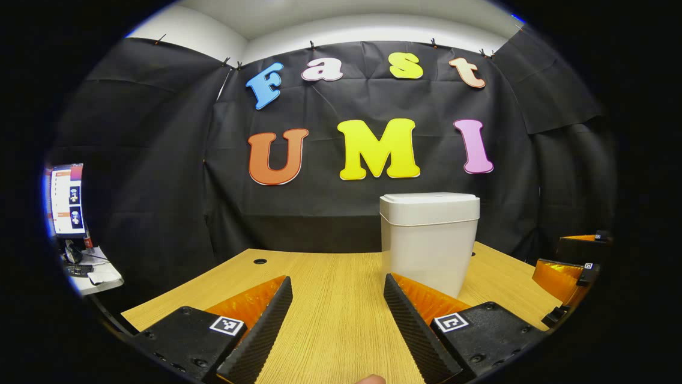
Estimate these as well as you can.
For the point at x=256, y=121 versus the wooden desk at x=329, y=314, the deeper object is the point at x=256, y=121.
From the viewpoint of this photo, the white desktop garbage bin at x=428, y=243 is 0.29m away.
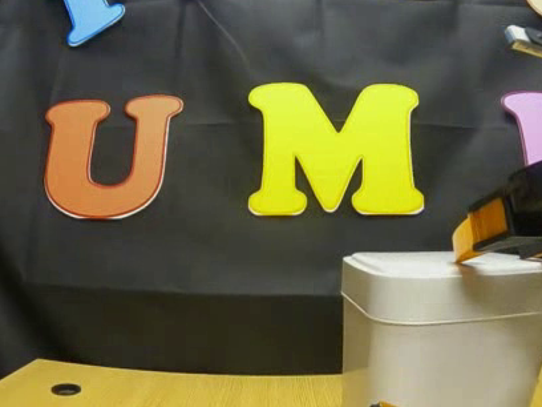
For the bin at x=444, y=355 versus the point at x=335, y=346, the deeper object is the point at x=335, y=346.
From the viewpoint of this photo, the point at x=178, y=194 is 0.78m away.
